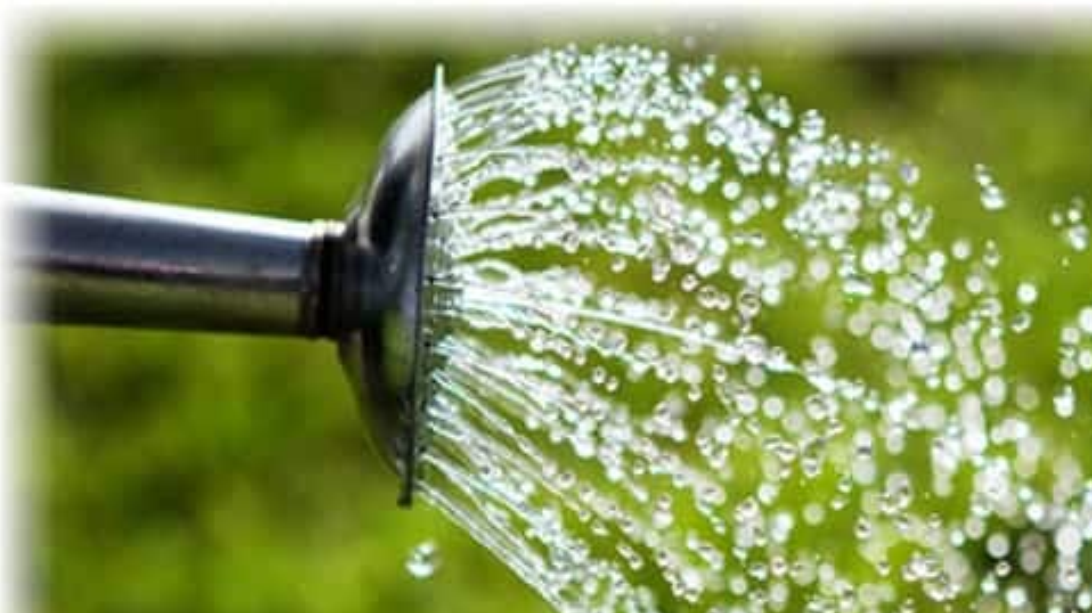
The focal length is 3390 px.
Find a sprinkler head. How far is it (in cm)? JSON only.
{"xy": [388, 288], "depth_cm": 62.4}
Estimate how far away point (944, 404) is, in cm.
91.9
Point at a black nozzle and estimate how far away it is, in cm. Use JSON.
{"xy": [258, 274], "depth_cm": 62.7}
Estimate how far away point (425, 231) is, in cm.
62.1
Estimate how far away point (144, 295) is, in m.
0.628
